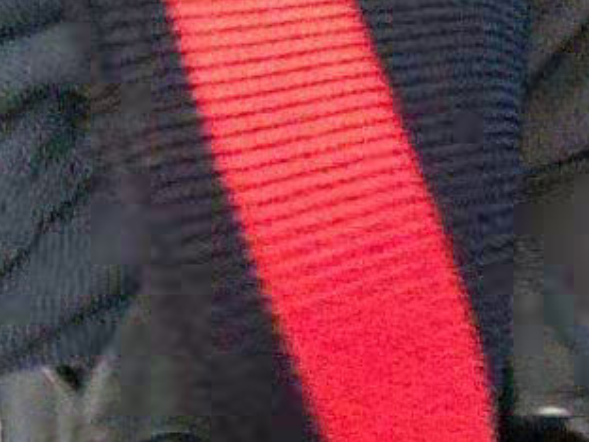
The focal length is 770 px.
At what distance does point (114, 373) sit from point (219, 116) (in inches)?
1.02

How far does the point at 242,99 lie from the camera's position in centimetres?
5.7

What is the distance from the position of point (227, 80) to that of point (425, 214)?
0.018 metres

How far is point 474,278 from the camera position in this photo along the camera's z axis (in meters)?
0.061

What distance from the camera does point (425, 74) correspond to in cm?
6.2

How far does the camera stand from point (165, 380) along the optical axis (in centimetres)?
5.9

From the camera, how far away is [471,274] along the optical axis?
0.060 m

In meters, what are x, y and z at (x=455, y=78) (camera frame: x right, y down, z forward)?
(0.013, -0.012, 0.064)

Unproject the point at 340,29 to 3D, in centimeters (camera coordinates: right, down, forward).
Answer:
(0.4, -1.5, 6.0)

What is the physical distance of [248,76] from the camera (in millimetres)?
57

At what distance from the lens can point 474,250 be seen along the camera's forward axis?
0.061 m

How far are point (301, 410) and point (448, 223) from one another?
19 mm

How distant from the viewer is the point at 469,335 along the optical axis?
5.9 centimetres

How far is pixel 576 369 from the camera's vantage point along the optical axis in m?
0.063

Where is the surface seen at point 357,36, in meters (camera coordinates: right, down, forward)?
(0.005, -0.014, 0.060)
